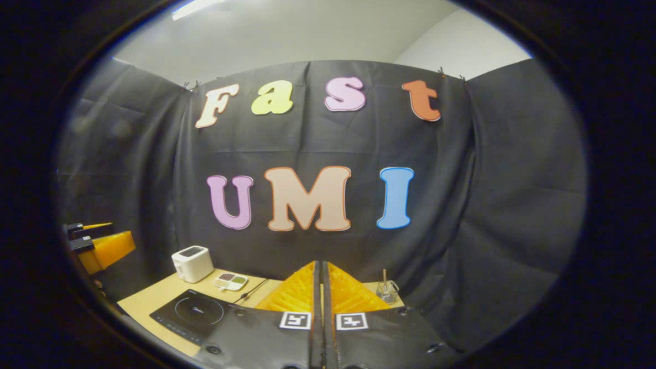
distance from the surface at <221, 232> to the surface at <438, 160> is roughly 114.5 cm
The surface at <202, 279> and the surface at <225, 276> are 13.4 cm apart.
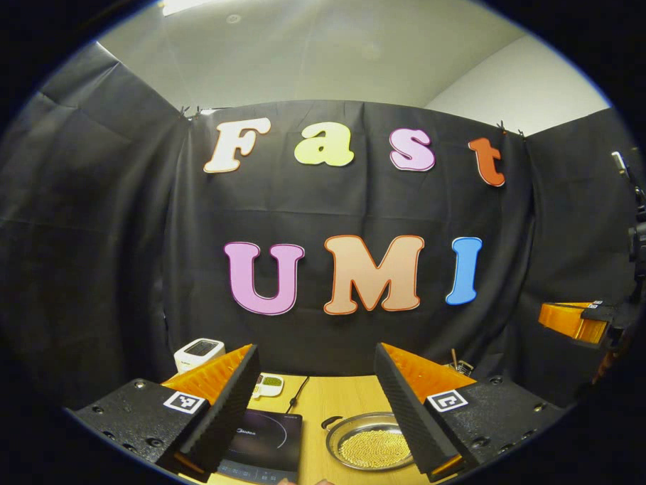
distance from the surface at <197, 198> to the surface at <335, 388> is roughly 100.5 cm
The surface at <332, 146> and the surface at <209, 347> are 98.2 cm apart.
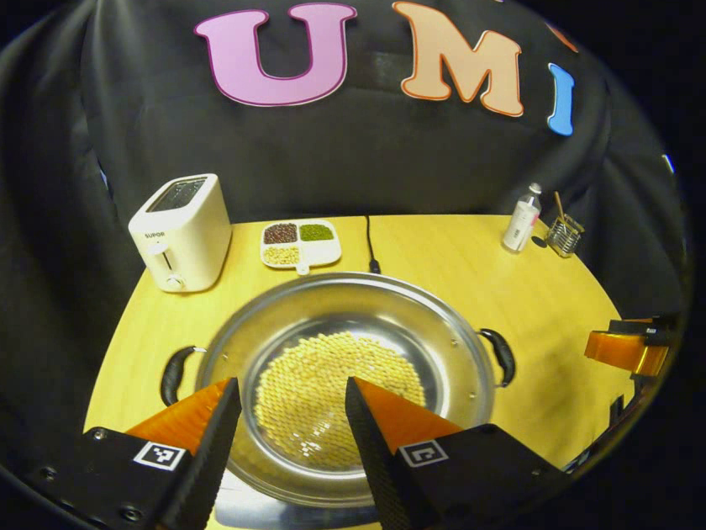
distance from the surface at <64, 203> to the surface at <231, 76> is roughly 46.7 cm
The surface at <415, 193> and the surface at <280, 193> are 31.5 cm apart.
